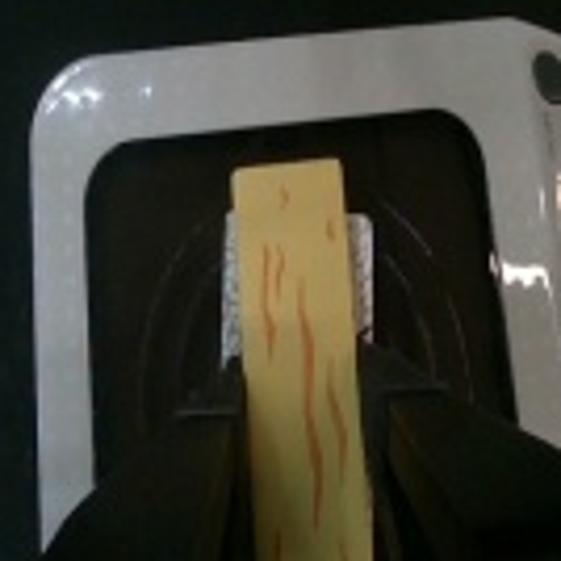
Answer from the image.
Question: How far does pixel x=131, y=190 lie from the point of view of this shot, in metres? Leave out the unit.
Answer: 0.190

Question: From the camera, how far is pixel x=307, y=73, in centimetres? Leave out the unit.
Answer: 19.0

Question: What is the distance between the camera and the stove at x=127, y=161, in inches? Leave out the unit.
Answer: 7.5

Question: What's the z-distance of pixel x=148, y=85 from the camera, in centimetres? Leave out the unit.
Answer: 18.9

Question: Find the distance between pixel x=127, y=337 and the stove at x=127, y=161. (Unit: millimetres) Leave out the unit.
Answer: 38

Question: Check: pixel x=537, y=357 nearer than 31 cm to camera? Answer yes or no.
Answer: yes

